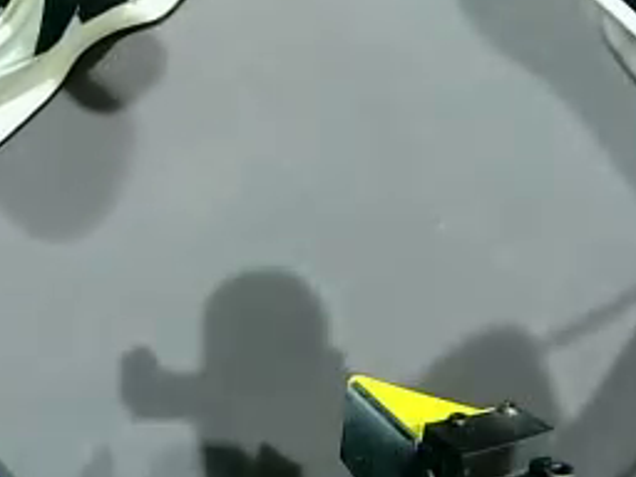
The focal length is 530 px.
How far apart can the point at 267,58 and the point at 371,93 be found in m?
0.077

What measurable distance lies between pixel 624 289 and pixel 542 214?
9.6 cm

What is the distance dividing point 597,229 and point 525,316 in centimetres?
9.7

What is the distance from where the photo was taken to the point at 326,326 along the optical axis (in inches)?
12.43

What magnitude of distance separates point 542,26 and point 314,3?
0.680 ft

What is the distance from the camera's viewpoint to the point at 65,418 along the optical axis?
0.275m

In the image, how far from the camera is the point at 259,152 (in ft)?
1.096

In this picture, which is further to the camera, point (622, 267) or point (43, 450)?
point (622, 267)

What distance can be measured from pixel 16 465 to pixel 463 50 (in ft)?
1.398

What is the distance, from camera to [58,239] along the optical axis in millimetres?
298

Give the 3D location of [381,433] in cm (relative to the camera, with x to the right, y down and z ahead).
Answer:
(1.4, 3.7, 9.7)

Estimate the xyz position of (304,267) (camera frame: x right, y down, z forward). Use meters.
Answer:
(-0.008, 0.017, 0.322)

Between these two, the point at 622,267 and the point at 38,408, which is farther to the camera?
the point at 622,267

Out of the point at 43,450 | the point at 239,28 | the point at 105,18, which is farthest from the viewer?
the point at 239,28

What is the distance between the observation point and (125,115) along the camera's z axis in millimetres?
324

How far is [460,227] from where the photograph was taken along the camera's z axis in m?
0.346

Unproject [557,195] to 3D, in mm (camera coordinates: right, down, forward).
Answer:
(183, -28, 367)

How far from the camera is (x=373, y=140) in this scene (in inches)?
13.76

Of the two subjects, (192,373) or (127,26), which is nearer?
(192,373)

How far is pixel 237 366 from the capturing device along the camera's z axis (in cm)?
30.1

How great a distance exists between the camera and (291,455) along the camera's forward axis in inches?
11.61

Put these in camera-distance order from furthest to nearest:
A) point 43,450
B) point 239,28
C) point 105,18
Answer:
point 239,28, point 105,18, point 43,450

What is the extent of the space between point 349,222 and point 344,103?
3.29 inches
